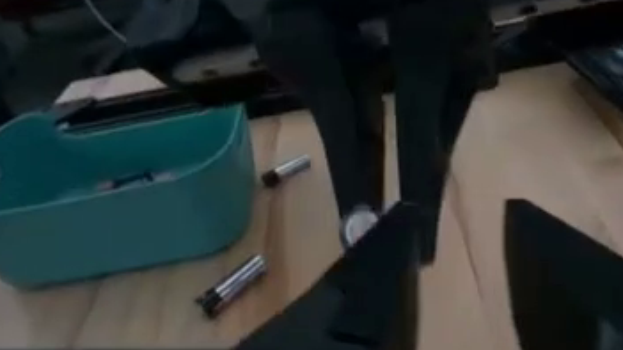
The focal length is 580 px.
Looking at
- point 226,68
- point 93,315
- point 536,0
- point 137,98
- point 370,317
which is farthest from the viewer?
point 137,98

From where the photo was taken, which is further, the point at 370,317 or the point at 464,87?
the point at 464,87

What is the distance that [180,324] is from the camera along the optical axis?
38.3 cm

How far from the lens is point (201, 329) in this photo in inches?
14.72

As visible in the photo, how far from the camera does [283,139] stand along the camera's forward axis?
1.764ft

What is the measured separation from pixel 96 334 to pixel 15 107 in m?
2.704

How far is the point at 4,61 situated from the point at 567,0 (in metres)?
3.563

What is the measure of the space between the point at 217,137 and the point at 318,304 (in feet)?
1.460

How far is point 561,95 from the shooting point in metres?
0.487

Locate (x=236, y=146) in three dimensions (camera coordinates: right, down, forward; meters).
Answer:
(-0.050, -0.020, 0.409)

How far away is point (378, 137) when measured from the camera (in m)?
0.194

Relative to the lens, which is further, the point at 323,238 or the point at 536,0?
the point at 323,238

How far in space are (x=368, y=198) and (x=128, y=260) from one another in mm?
293

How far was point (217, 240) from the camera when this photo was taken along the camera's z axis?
1.370 feet

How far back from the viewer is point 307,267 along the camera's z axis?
39.5cm

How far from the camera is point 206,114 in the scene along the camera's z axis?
496 mm

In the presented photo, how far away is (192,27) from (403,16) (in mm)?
78

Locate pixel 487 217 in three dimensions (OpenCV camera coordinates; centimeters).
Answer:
(12.2, 3.0, 38.8)

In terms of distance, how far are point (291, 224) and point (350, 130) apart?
261mm

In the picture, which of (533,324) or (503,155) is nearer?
(533,324)

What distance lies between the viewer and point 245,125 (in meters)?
0.441

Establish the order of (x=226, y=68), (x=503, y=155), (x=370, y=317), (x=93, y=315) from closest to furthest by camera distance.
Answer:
(x=370, y=317) < (x=226, y=68) < (x=93, y=315) < (x=503, y=155)

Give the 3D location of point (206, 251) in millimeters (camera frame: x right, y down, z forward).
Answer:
(-71, 52, 422)
